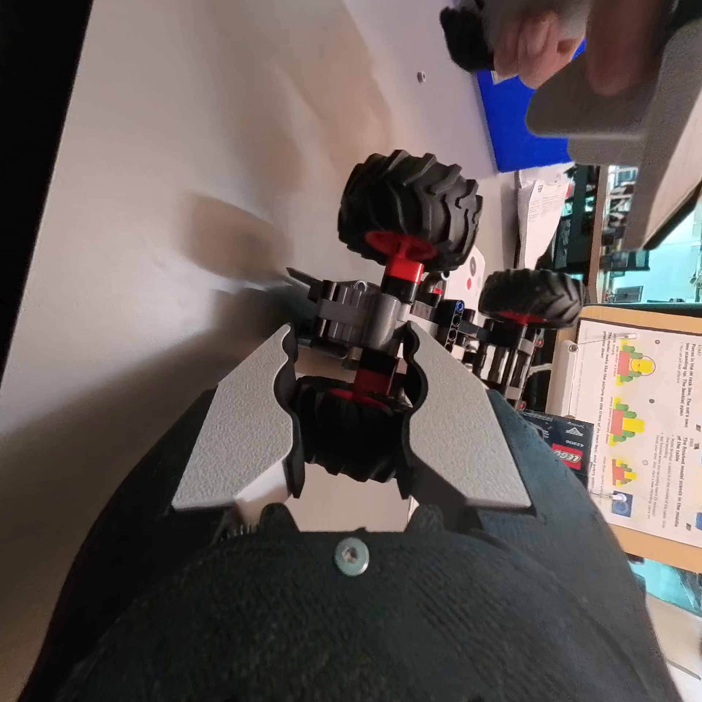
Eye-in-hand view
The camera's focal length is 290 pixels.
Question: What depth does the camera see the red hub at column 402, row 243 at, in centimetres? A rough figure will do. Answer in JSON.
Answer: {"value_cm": 11}

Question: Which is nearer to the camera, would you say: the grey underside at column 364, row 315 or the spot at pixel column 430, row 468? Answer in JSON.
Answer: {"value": "spot at pixel column 430, row 468"}

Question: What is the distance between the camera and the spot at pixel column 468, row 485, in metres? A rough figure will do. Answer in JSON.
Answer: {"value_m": 0.06}

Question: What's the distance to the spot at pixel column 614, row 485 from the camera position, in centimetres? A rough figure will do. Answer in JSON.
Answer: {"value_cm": 42}

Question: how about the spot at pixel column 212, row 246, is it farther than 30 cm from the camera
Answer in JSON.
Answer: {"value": false}

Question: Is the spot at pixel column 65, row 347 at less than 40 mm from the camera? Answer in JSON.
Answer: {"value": false}

